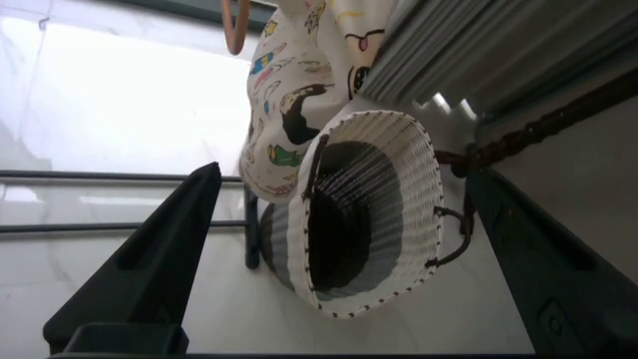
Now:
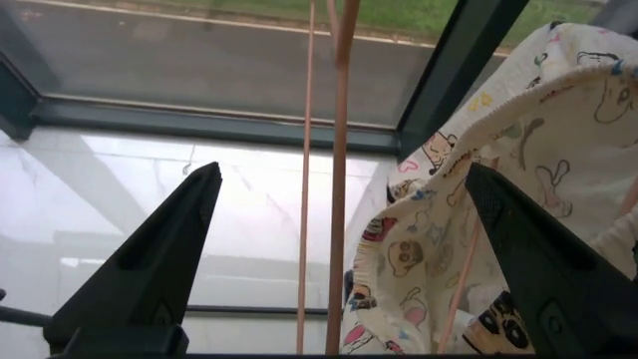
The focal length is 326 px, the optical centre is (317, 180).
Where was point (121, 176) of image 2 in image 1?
out of view
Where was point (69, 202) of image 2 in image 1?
out of view
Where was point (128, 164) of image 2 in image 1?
out of view
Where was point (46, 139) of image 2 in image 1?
out of view
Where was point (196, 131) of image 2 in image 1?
out of view
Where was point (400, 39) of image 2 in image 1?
out of view
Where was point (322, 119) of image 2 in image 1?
out of view
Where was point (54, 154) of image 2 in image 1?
out of view
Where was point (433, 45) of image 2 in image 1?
out of view
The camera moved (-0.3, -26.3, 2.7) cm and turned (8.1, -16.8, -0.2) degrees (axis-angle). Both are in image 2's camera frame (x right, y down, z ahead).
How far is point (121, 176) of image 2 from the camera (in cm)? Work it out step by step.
Match in image 1: out of view, so can't triangulate
Depth by eye ~ 111.8 cm
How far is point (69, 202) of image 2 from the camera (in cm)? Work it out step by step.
Match in image 1: out of view, so can't triangulate
Depth by eye ~ 105.1 cm
